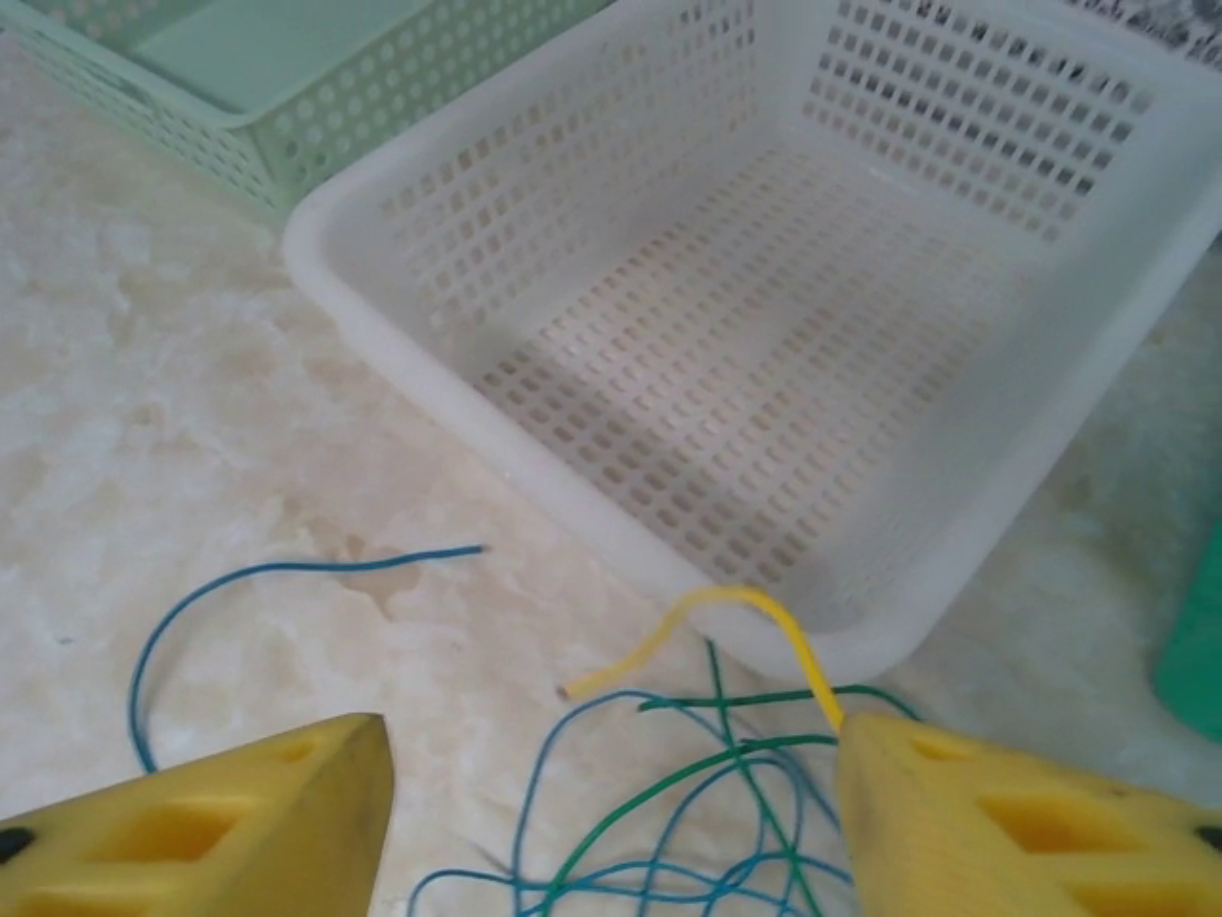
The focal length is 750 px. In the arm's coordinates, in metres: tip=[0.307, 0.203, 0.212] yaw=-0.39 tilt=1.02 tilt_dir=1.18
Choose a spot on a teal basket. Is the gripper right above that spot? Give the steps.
Teal basket: at (350, 75)
Spot straight below the gripper: (616, 875)
Gap right in the picture ≈ -0.131 m
Gap up in the picture ≈ 0.351 m
Picture right, in the arm's axes = (cos(yaw), sin(yaw)) = (cos(-0.39), sin(-0.39)) = (0.925, -0.380)
Picture up, in the arm's axes = (-sin(yaw), cos(yaw)) = (0.380, 0.925)
Move = gap right * picture right + gap up * picture up = -0.131 * (0.925, -0.380) + 0.351 * (0.380, 0.925) = (0.012, 0.374) m
Goal = tip + move = (0.307, 0.203) + (0.012, 0.374) = (0.319, 0.577) m
Distance to move = sqrt(0.012^2 + 0.374^2) = 0.374 m
Lined up (within 0.02 m)? 0.374 >= 0.02, so no
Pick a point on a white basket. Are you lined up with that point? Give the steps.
White basket: at (774, 281)
Spot straight below the gripper: (616, 875)
Gap right in the picture ≈ 0.086 m
Gap up in the picture ≈ 0.273 m
Picture right, in the arm's axes = (cos(yaw), sin(yaw)) = (cos(-0.39), sin(-0.39)) = (0.925, -0.380)
Picture up, in the arm's axes = (-sin(yaw), cos(yaw)) = (0.380, 0.925)
Move = gap right * picture right + gap up * picture up = 0.086 * (0.925, -0.380) + 0.273 * (0.380, 0.925) = (0.183, 0.220) m
Goal = tip + move = (0.307, 0.203) + (0.183, 0.220) = (0.490, 0.423) m
Distance to move = sqrt(0.183^2 + 0.220^2) = 0.286 m
Lined up (within 0.02 m)? 0.286 >= 0.02, so no
